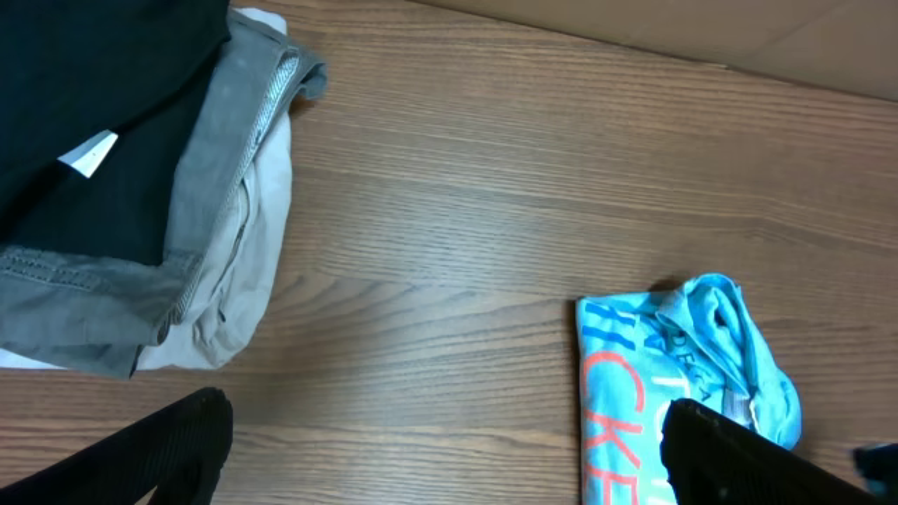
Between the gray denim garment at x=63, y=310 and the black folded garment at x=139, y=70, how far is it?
13.7 cm
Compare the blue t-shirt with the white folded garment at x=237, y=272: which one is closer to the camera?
the white folded garment
